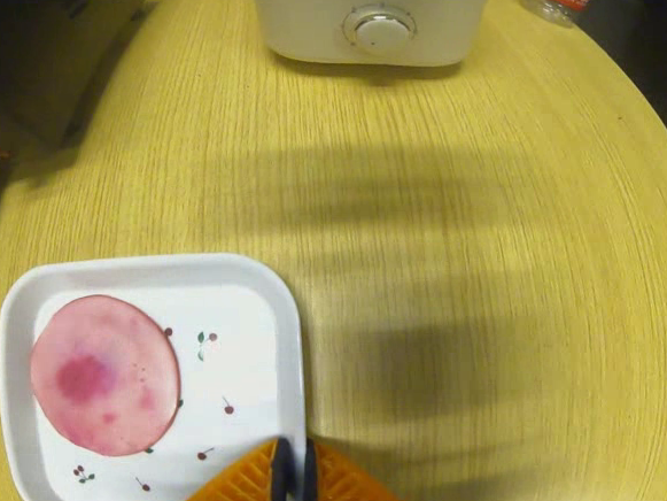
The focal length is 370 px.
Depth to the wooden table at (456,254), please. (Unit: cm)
15.5 centimetres
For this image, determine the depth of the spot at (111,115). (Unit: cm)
19.2 centimetres
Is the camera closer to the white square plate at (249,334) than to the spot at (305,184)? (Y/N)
Y
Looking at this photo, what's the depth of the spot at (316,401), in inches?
5.2 inches
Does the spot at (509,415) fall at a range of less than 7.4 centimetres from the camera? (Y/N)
N
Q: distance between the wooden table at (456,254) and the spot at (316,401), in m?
0.092 metres
